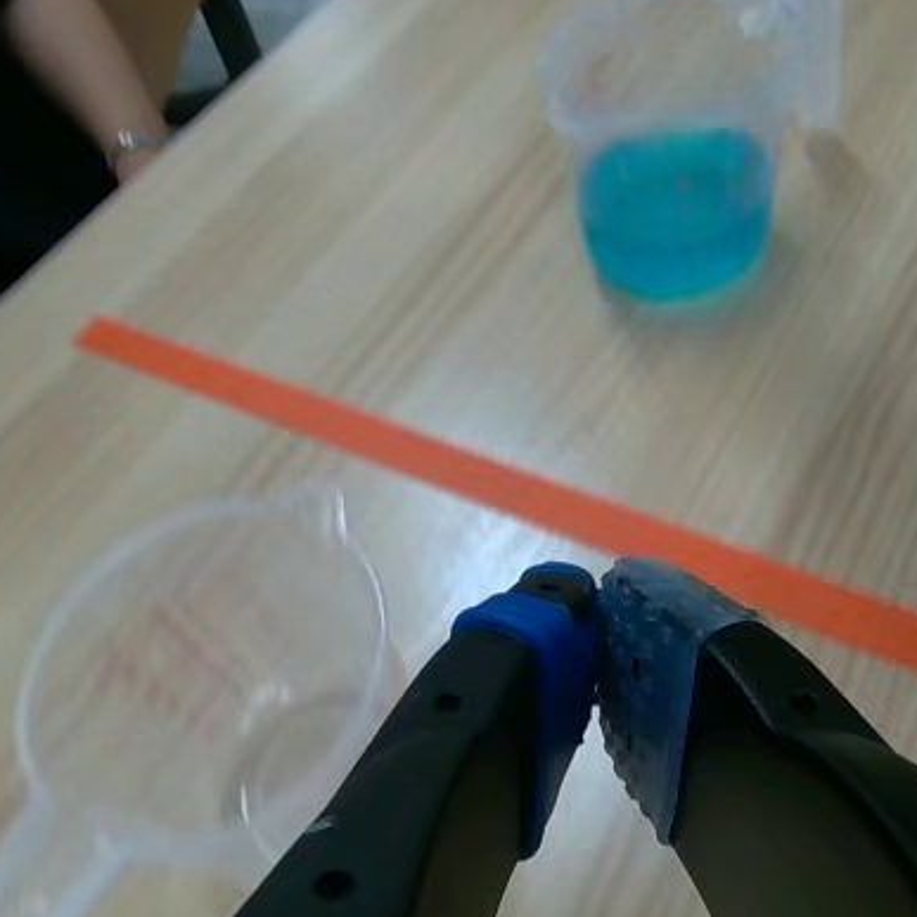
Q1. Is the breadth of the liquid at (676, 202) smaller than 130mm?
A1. yes

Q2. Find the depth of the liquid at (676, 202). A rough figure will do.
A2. Around 34cm.

